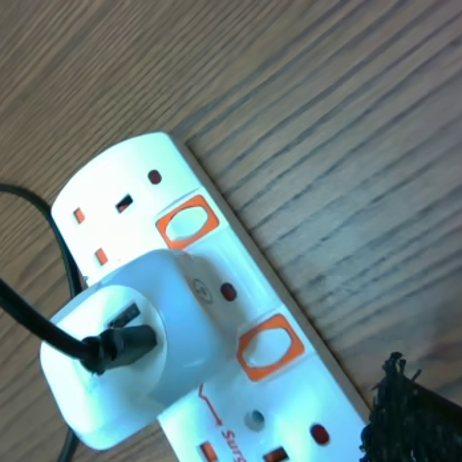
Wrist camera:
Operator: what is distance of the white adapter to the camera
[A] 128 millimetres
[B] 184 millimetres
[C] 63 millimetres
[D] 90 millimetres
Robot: [A] 128 millimetres
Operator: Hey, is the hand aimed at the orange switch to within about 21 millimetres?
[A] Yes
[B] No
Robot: [B] No
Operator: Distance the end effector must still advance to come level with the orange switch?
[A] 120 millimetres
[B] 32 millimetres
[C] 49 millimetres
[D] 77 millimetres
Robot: [C] 49 millimetres
